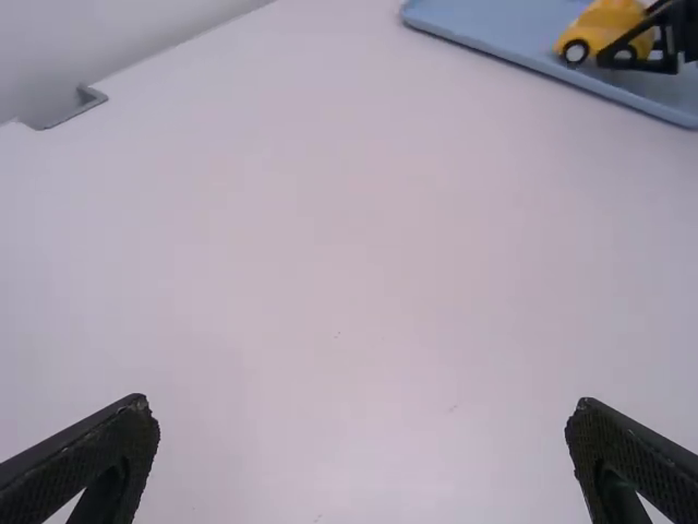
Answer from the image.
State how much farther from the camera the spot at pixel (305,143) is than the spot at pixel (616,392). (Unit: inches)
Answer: 4.4 inches
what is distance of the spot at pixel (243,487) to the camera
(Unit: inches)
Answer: 7.7 inches
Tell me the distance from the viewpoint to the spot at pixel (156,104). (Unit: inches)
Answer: 14.6 inches
